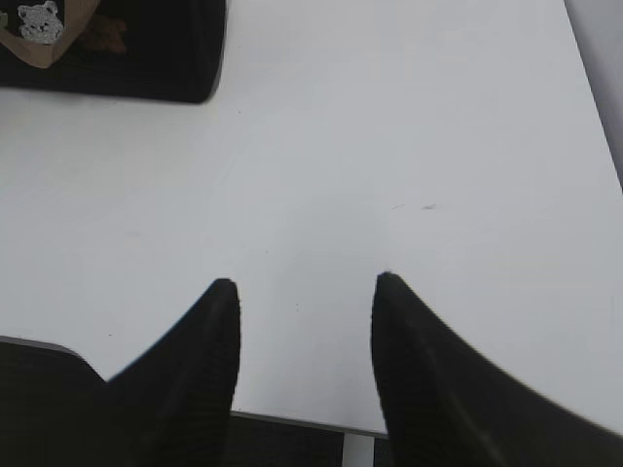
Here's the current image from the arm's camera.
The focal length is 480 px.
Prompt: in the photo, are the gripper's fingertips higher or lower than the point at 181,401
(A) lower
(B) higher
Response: (B) higher

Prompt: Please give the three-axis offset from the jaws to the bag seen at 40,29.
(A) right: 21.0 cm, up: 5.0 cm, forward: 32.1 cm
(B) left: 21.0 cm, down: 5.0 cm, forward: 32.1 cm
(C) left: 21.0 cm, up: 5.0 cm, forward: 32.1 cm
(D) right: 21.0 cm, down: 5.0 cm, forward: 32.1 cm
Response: (C) left: 21.0 cm, up: 5.0 cm, forward: 32.1 cm

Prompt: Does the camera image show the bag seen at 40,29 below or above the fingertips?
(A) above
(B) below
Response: (A) above

